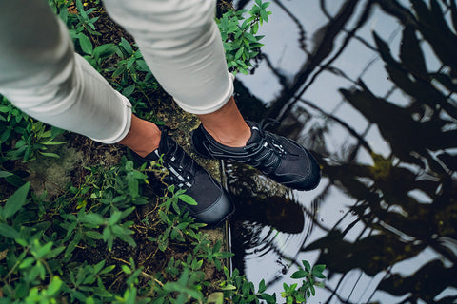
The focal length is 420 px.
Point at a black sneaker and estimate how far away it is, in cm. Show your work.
Location: (266, 156)
Opposite edges: (192, 135), (320, 172)
Size in pixels = sqrt((320 - 192)^2 + (172 - 135)^2) = 133 px
Real size ≈ 28.7 cm
Distance = focal length * real size / size in pixels = 420 * 28.7 / 133 = 90.6 cm
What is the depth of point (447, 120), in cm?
97.6
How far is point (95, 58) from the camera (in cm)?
84.4
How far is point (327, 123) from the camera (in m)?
0.988
